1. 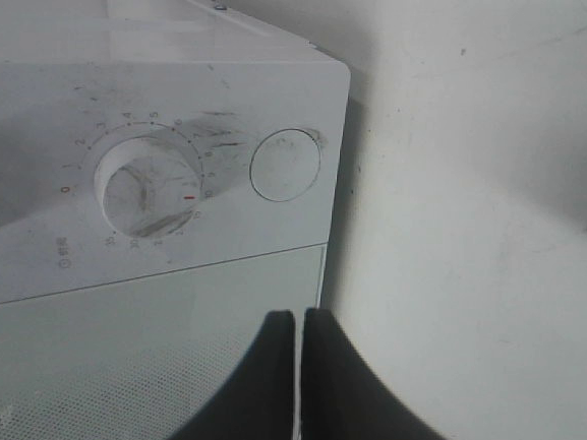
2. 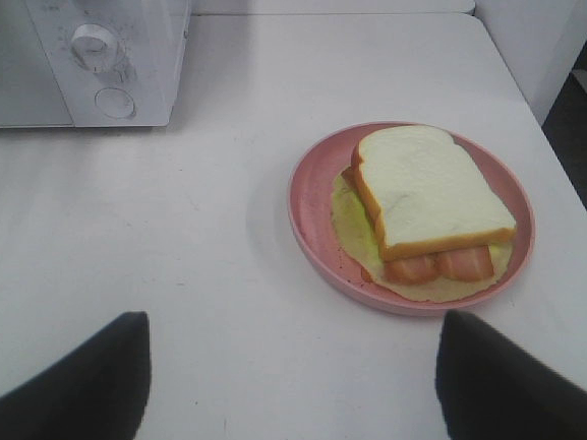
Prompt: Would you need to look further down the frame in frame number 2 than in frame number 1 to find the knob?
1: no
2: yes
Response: 1

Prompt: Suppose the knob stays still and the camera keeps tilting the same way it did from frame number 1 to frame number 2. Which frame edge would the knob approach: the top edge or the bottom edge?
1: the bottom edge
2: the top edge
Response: 2

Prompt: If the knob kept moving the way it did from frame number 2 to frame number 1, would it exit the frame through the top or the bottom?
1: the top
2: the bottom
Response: 2

